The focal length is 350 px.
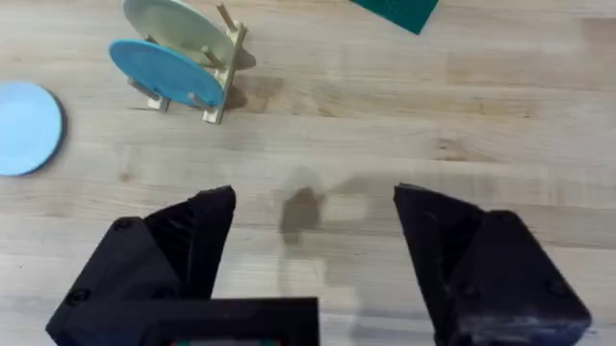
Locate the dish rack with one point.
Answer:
(220,71)

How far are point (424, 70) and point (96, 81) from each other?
40.1cm

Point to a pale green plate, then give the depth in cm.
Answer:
(178,23), 35.4 cm

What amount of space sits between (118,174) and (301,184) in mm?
219

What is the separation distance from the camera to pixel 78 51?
0.44m

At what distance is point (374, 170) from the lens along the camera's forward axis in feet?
1.34

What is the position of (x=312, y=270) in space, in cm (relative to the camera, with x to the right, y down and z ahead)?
(0.0, 11.7, 39.9)

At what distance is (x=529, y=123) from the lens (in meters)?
0.41

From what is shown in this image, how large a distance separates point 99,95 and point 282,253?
29.5 centimetres

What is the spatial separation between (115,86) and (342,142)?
0.29m

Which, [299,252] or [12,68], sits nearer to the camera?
[299,252]

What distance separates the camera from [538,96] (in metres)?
0.41

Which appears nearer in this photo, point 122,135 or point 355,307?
point 355,307

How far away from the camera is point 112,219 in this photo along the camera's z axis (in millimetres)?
413

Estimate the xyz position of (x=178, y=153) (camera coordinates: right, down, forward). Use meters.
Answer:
(-0.159, -0.017, 0.420)

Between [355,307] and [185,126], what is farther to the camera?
[185,126]

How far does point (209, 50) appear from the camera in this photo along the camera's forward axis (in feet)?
1.22

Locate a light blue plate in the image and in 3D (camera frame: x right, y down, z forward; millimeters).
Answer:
(23,127), at (-350, -49, 425)

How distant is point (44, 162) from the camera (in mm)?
422

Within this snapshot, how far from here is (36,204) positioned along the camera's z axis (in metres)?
0.42
